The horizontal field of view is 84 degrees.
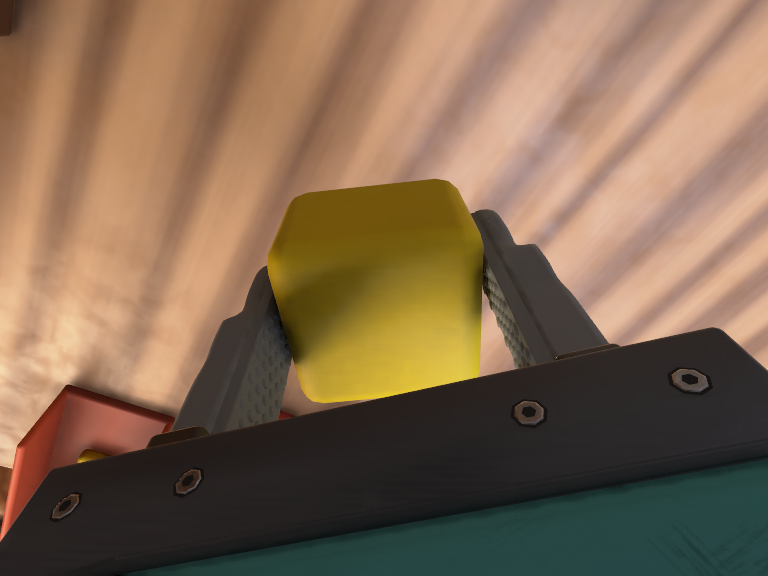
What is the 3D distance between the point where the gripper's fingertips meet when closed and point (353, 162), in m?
0.101

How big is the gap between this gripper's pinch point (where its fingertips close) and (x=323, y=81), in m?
0.113

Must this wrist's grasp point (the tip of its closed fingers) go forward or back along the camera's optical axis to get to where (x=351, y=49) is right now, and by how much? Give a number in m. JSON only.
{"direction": "forward", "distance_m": 0.052}

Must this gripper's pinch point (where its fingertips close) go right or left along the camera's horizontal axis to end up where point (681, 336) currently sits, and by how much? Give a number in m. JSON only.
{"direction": "right", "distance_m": 0.045}

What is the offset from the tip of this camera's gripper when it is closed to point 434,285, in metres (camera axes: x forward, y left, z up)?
(-0.038, -0.015, -0.009)

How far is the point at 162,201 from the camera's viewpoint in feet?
0.793

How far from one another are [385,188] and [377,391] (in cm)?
6.5

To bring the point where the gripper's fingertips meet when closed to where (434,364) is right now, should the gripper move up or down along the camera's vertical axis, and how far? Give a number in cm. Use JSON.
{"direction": "down", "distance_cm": 3.2}

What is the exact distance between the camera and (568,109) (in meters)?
0.222

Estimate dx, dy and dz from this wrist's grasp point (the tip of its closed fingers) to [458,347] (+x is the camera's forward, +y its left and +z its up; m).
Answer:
(-0.026, -0.024, -0.027)

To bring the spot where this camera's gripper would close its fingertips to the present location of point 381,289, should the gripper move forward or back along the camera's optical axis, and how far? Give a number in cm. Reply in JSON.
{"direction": "back", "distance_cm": 3.8}

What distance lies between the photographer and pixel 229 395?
9.8 centimetres

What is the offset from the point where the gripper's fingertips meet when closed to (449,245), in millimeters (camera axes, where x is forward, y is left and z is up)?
(-43, -18, 2)

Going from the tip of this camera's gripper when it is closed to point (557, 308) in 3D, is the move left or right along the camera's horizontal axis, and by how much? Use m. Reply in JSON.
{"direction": "right", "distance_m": 0.039}

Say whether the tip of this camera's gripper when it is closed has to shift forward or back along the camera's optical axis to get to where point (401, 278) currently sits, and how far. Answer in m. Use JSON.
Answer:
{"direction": "back", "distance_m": 0.040}

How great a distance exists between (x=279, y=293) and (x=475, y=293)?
54mm

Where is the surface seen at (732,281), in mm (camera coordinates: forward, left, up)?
(284, -231, 4)

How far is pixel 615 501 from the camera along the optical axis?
4.6cm

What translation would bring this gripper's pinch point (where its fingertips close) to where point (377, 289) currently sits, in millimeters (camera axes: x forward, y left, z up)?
(-38, 0, -10)

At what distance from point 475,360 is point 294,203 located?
0.076 metres
